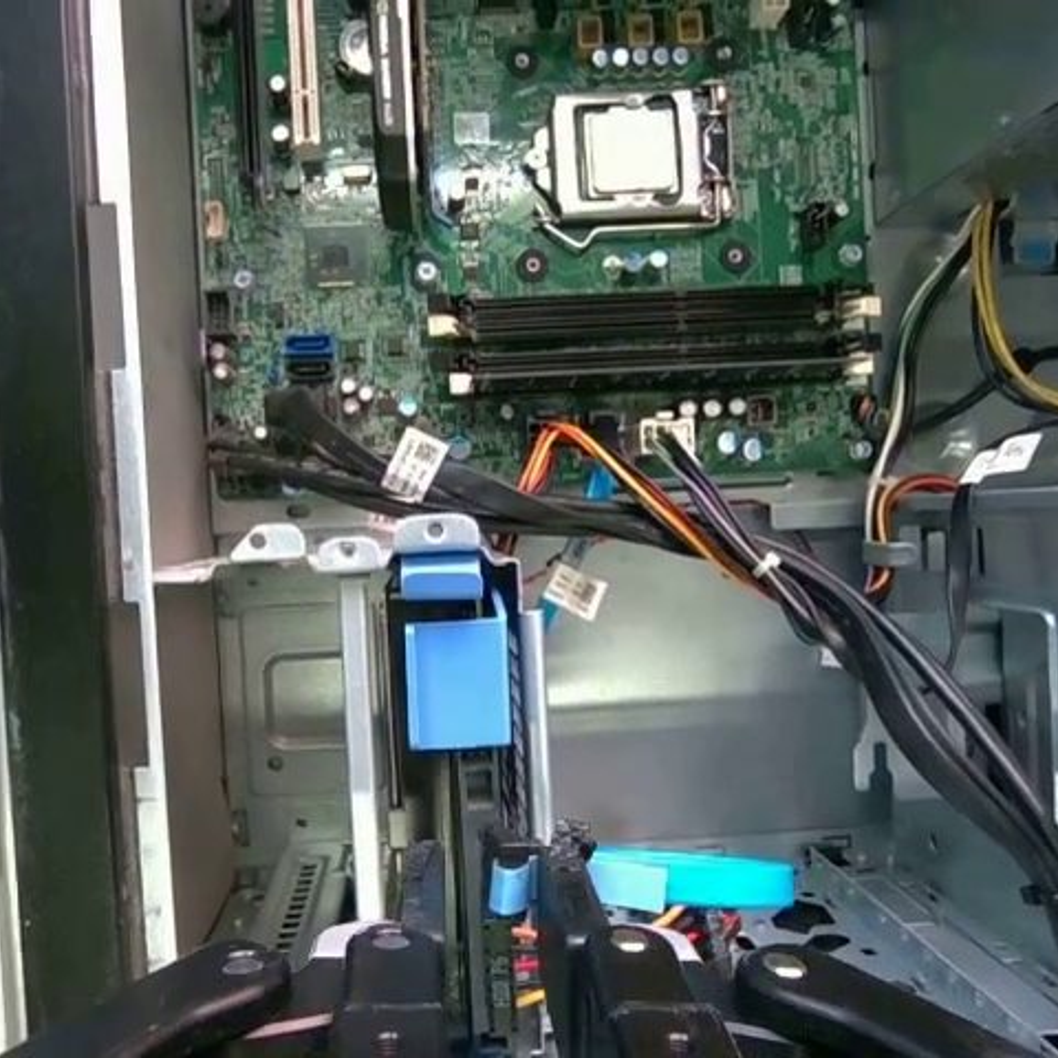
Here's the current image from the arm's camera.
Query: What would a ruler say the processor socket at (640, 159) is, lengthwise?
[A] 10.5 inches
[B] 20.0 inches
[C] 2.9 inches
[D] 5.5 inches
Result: [C]
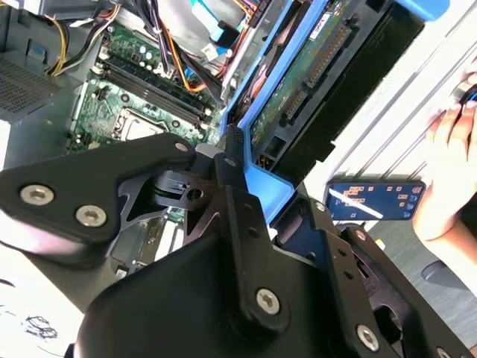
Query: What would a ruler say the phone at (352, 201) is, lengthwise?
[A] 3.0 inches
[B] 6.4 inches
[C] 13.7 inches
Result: [B]
